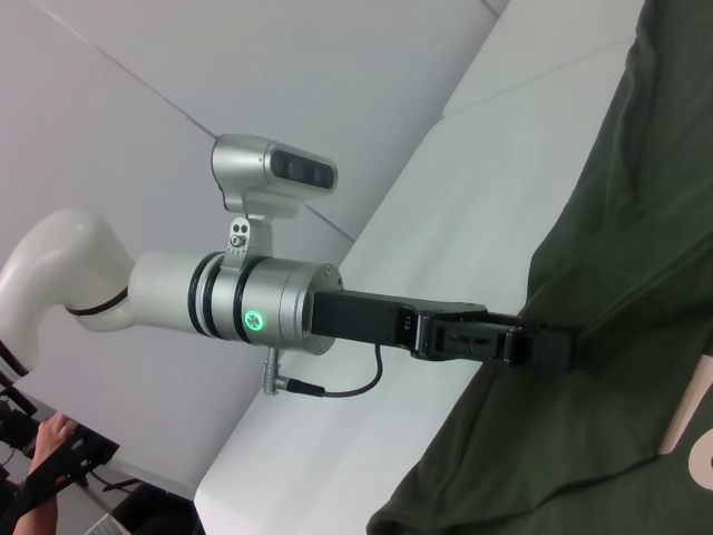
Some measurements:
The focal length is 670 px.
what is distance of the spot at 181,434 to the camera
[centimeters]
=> 94.2
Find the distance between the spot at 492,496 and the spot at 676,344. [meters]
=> 0.126
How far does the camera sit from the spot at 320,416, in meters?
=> 0.680
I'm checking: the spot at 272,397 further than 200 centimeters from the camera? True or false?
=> false
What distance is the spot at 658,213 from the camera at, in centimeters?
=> 40.5
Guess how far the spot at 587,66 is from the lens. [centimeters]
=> 64.5
